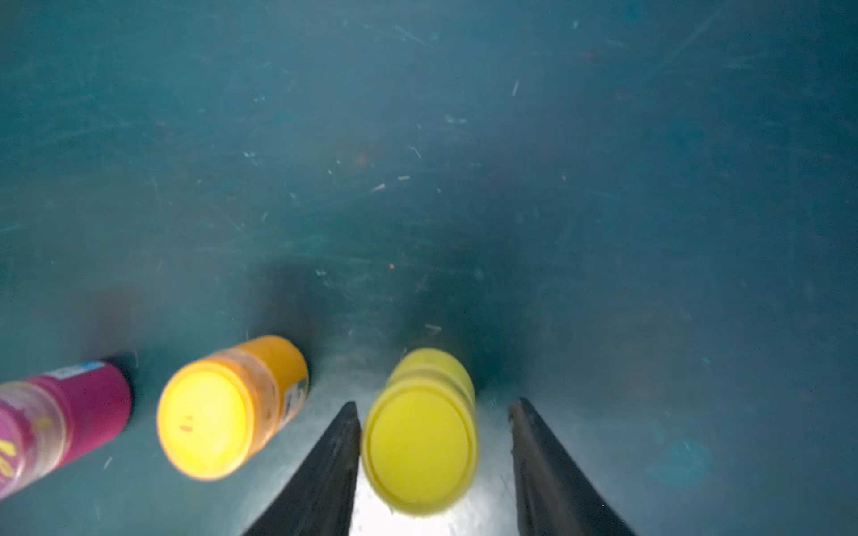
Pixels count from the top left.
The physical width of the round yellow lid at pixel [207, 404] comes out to 3.0 cm.
